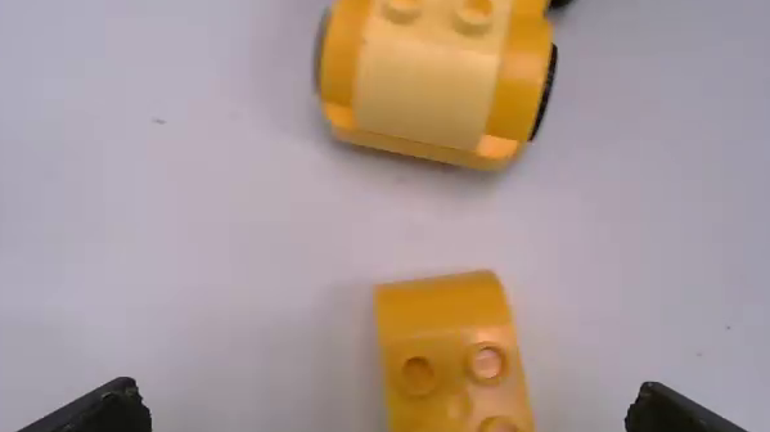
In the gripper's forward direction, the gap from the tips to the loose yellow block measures 1.1 centimeters.
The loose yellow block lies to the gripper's right.
